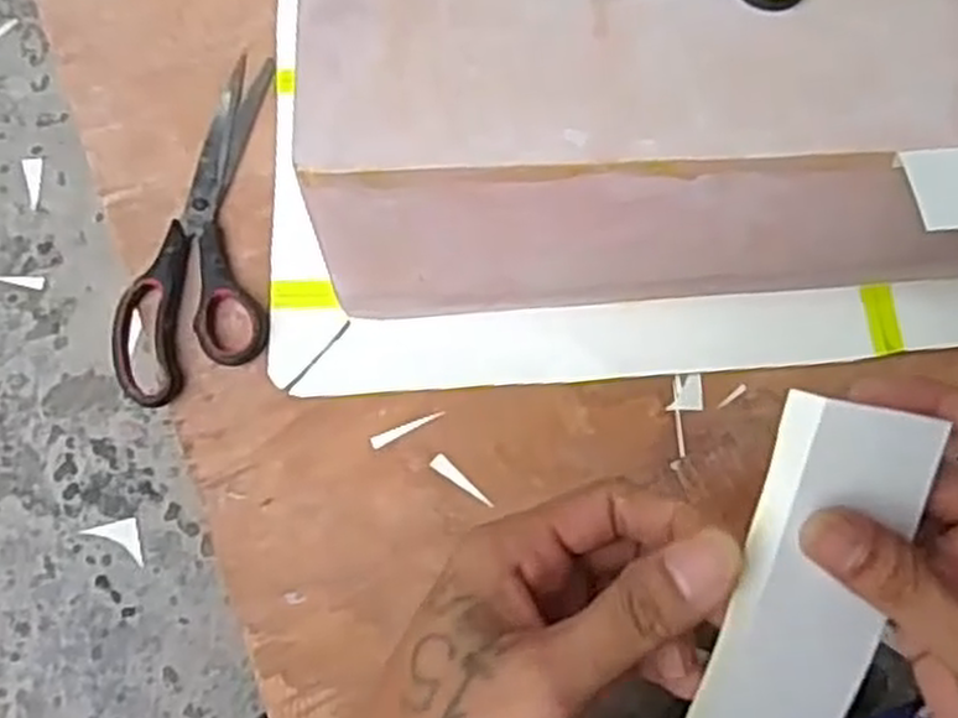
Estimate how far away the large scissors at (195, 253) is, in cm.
58.3
